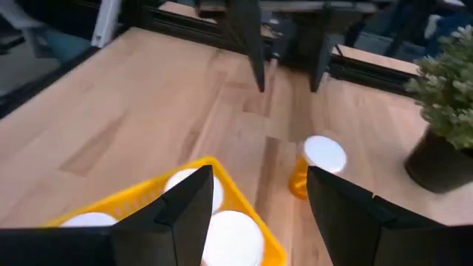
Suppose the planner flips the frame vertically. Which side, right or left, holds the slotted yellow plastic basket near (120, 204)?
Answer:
left
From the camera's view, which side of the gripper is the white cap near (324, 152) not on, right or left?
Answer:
left
